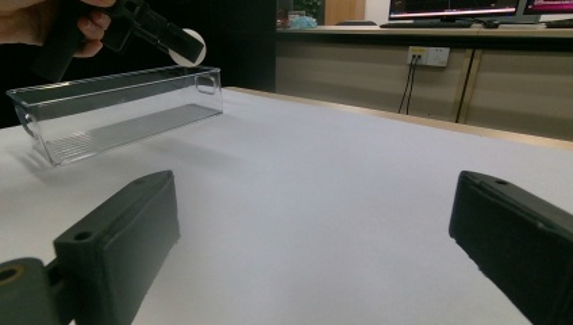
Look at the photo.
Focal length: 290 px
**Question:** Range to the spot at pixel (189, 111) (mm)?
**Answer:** 449

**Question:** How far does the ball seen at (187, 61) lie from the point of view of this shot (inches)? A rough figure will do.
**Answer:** 13

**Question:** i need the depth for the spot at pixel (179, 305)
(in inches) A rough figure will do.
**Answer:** 7

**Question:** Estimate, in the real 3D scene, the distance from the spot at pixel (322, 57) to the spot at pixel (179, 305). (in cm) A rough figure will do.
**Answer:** 171

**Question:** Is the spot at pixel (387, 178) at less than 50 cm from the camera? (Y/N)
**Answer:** Y

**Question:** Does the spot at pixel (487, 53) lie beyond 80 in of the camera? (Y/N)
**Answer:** N

